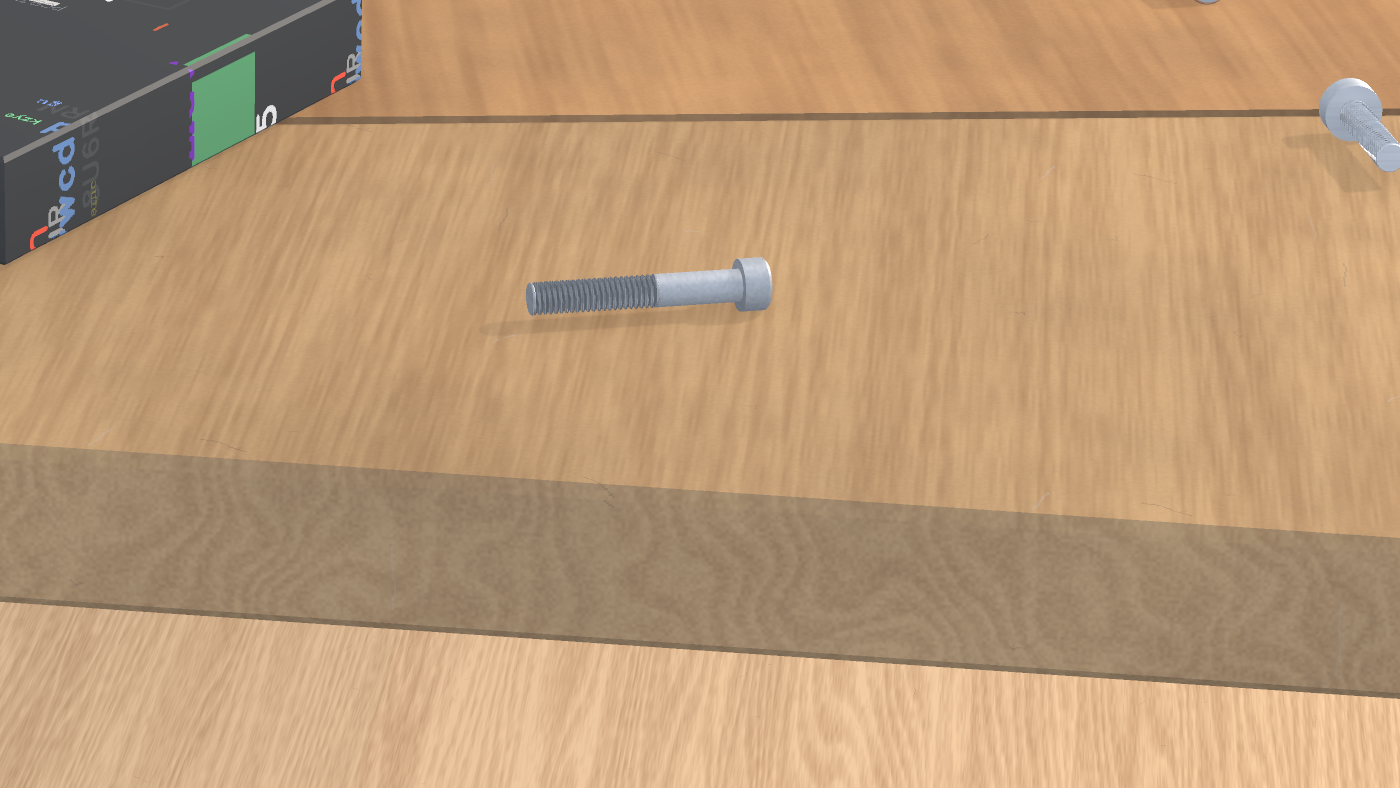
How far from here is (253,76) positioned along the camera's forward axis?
0.929 metres

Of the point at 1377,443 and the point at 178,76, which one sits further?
the point at 178,76

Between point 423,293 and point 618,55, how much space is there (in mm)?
131

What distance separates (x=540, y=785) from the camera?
253.0 cm

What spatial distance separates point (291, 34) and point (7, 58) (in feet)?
0.190

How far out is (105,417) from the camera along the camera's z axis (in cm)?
81.4

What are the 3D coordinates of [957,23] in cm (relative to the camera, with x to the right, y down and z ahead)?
(5.3, -7.6, 101.3)

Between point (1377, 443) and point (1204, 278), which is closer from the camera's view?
point (1377, 443)

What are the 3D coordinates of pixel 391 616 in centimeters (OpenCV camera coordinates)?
(-5.0, 3.6, 80.7)

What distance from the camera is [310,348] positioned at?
84.4 cm

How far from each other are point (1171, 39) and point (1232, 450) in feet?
0.677

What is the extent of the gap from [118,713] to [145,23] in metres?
1.684

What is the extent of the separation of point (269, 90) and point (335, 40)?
2.4 cm

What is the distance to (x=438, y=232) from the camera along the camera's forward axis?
2.943ft

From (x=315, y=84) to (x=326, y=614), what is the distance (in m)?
0.172

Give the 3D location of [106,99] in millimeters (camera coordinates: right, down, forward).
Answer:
(-107, -53, 891)

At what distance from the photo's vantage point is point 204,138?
0.918m

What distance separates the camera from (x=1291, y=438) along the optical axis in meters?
0.826

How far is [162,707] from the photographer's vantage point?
259.4cm

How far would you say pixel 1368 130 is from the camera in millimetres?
945

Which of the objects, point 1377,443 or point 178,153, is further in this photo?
point 178,153
